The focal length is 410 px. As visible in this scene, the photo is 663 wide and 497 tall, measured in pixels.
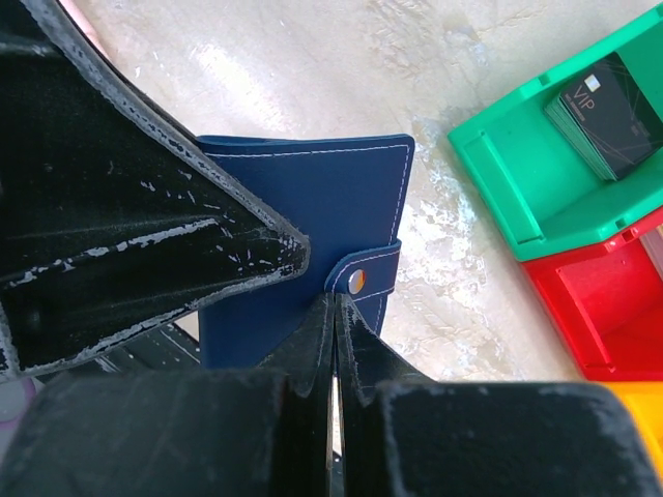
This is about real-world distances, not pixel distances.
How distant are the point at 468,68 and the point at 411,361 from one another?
258 mm

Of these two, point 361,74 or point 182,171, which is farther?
point 361,74

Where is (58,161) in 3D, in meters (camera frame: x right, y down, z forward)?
(-0.056, -0.019, 0.080)

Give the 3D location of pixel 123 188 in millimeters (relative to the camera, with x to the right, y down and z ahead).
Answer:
(-48, -15, 90)

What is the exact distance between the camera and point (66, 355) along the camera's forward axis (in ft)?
0.28

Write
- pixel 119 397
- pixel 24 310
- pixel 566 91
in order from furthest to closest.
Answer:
pixel 566 91 > pixel 24 310 > pixel 119 397

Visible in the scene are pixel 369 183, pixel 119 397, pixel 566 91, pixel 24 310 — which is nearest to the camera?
pixel 119 397

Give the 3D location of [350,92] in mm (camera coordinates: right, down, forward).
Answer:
(9, -135, 338)

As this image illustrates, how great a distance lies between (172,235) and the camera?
0.325 ft

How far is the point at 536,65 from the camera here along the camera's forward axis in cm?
34.2

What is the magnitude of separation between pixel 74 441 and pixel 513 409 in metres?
0.03

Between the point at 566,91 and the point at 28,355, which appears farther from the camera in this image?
the point at 566,91

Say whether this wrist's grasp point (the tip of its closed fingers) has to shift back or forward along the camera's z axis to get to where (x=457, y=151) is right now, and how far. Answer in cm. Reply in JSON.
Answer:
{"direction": "forward", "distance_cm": 16.9}

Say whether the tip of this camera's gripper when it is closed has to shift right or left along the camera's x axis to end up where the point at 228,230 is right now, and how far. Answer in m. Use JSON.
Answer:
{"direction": "left", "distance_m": 0.028}

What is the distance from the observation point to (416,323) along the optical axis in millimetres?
363

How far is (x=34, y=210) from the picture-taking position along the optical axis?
0.269ft

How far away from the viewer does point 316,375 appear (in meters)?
0.08

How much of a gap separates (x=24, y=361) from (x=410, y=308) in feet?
1.01

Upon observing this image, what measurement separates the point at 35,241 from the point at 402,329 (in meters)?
0.31

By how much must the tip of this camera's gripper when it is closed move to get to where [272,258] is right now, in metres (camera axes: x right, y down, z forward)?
(-0.018, -0.017, -0.028)

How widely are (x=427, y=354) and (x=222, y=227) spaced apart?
0.30 meters

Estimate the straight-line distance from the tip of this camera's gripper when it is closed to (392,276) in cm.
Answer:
2.8

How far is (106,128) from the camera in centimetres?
8.2

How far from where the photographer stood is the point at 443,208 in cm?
35.2

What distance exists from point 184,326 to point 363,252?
25.8 centimetres

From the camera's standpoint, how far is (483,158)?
0.31 meters

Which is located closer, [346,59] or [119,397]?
[119,397]
